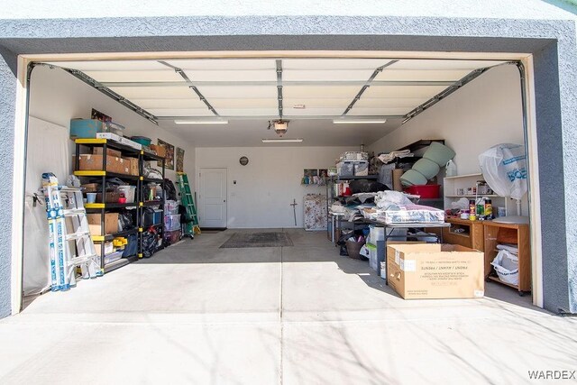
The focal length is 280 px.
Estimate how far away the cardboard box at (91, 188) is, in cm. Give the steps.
Edge pixels: (81, 187), (98, 185)
Actual span ≈ 24.8 cm
Apparent span = sqrt((98 - 81)^2 + (187 - 185)^2) = 17 px
Depth = focal length * actual span / apparent span = 280 * 24.8 / 17 = 408.5 cm
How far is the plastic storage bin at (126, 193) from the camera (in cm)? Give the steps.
Edge pixels: (117, 188), (135, 188)
Actual span ≈ 30.5 cm
Apparent span = 135 - 117 = 18 px
Depth = focal length * actual span / apparent span = 280 * 30.5 / 18 = 474.4 cm
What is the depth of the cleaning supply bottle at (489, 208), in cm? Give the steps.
Edge pixels: (488, 198), (489, 219)
Actual span ≈ 27.6 cm
Apparent span = sqrt((489 - 488)^2 + (219 - 198)^2) = 21 px
Depth = focal length * actual span / apparent span = 280 * 27.6 / 21 = 368.0 cm
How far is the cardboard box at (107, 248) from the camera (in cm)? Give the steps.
Edge pixels: (94, 249), (113, 247)
Actual span ≈ 27.3 cm
Apparent span = sqrt((113 - 94)^2 + (249 - 247)^2) = 19 px
Depth = focal length * actual span / apparent span = 280 * 27.3 / 19 = 402.3 cm
